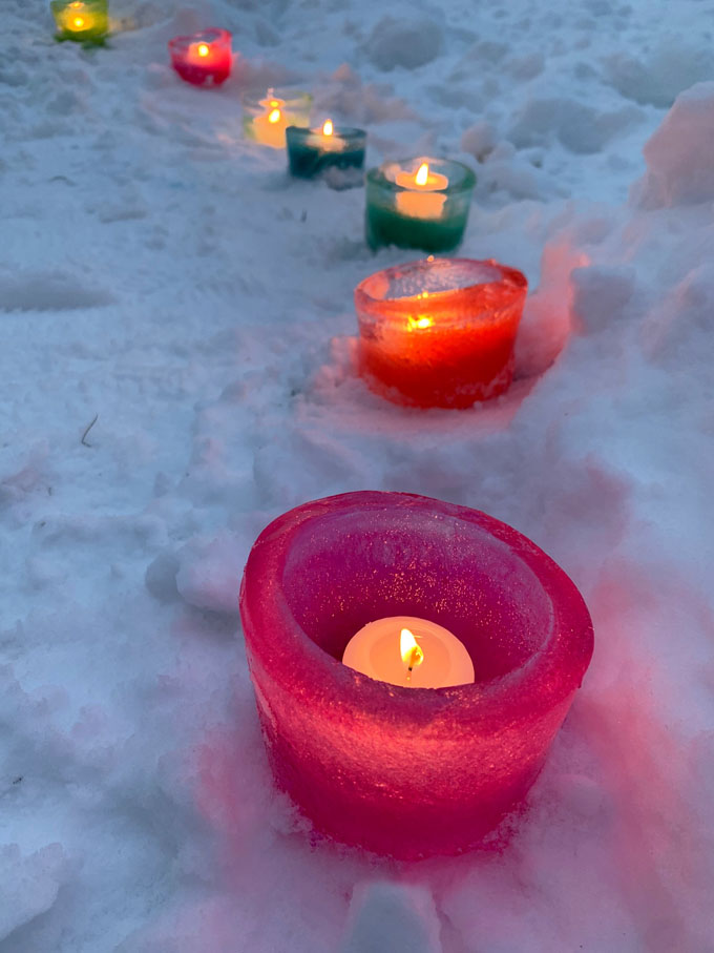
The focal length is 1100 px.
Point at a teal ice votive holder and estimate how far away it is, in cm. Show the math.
Position in the image: (418, 204)
Edges: (365, 216), (473, 190)
Apparent size = √((473 - 365)² + (216 - 190)²) = 111 px
True size ≈ 10.9 cm
Distance = focal length × true size / apparent size = 1100 × 10.9 / 111 = 108.0 cm
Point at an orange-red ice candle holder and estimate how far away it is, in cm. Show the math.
Position in the image: (439, 331)
Edges: (359, 350), (521, 310)
Apparent size = √((521 - 359)² + (350 - 310)²) = 167 px
True size ≈ 12.3 cm
Distance = focal length × true size / apparent size = 1100 × 12.3 / 167 = 81.0 cm
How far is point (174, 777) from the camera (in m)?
0.594
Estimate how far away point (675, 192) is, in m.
0.825
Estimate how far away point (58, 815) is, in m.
0.586
